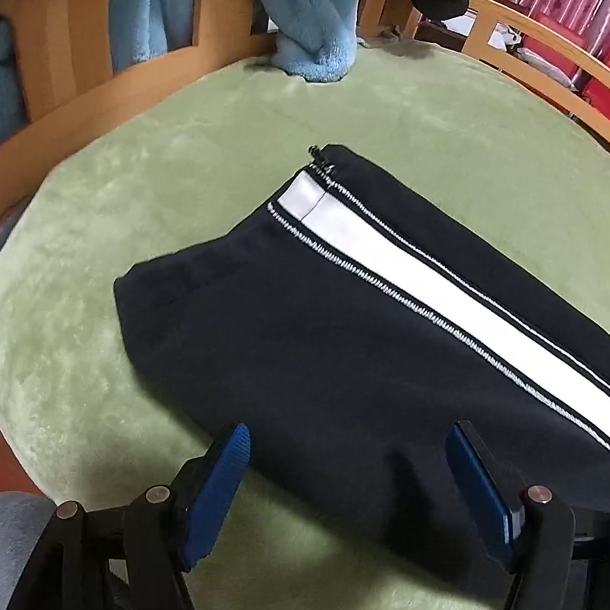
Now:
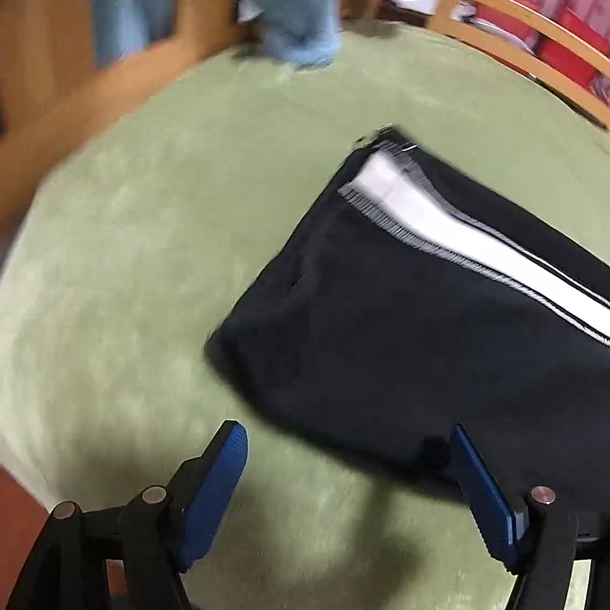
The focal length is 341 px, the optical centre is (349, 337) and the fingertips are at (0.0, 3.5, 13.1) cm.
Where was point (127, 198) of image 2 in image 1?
[112, 190]
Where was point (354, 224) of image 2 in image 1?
[274, 237]
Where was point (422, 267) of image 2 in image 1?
[339, 286]
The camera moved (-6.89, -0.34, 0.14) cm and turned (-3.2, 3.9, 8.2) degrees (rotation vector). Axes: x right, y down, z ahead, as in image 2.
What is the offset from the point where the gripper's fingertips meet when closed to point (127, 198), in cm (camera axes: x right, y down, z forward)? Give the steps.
In image 1: (112, 190)
Lens distortion: too large to triangulate
Depth ≈ 19.0 cm
Right of the camera ≈ -15.8 cm
Down from the camera ≈ -9.9 cm
From the fingertips = (right, down, depth) - fingertips = (-15.8, -9.9, 19.0) - (0.0, 3.5, 13.1) = (-15.8, -13.4, 5.9) cm
Would the fingertips close on that exact spot? no
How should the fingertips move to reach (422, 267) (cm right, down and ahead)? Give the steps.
In image 1: (339, 286)
Lens distortion: small
With the camera's turn undone = (339, 286) rotated by (3.2, -3.9, -8.2) degrees = (307, 270)
Shift in x = 307 - 422 = -115 px
Pixels from centre = 307 - 349 = -42 px
Depth = (focal length * move right - pixels from centre * move ahead) / shift = (341 * (-6.89) - (-42) * 0.14) / (-115) = (-2349.49 - (-5.88)) / (-115) = -2343.61 / (-115) = 20.4 cm
Right of the camera ≈ 4.5 cm
Down from the camera ≈ -4.3 cm
From the fingertips = (right, down, depth) - fingertips = (4.5, -4.3, 20.4) - (0.0, 3.5, 13.1) = (4.5, -7.8, 7.3) cm
Would the fingertips close on that exact spot? no
